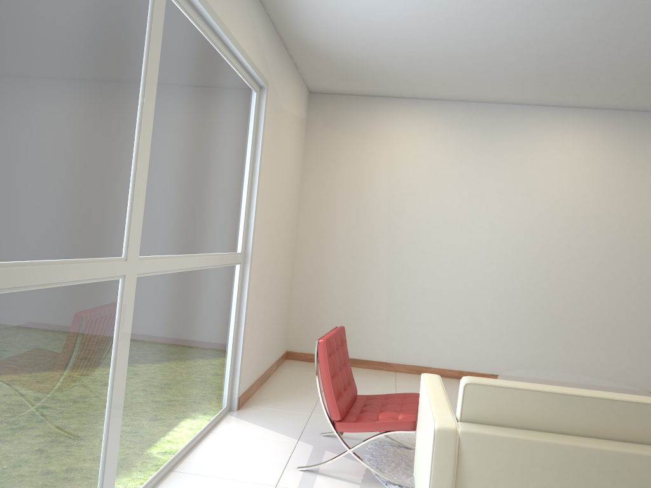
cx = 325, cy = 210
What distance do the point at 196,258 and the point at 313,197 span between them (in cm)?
333

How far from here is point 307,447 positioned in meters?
3.88

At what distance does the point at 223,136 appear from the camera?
12.6ft

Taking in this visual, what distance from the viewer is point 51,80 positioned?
1932mm

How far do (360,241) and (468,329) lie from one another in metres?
1.58

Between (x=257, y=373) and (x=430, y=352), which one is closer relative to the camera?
(x=257, y=373)

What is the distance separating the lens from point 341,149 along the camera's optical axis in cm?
669

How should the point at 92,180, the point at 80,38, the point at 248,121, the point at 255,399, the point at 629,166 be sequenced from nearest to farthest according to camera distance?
the point at 80,38
the point at 92,180
the point at 248,121
the point at 255,399
the point at 629,166

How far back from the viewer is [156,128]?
2782 mm

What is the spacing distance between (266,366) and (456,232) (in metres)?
2.63

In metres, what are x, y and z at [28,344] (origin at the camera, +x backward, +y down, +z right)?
(-1.93, 0.46, -1.02)

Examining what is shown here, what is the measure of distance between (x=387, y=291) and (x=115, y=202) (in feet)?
14.8

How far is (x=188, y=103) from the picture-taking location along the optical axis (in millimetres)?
3172

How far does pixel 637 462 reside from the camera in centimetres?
214

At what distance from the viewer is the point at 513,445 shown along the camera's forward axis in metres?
2.19

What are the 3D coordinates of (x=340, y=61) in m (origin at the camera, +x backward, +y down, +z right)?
(-5.53, -1.47, 0.15)

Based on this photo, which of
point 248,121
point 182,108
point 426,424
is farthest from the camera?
point 248,121

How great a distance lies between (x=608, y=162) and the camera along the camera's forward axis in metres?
6.33

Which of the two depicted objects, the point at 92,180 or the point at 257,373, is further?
the point at 257,373

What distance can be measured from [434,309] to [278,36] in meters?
3.48

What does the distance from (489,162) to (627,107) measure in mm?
1587

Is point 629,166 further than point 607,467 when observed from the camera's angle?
Yes

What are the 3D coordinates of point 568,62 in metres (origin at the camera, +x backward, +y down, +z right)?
(-5.00, -1.32, 2.16)
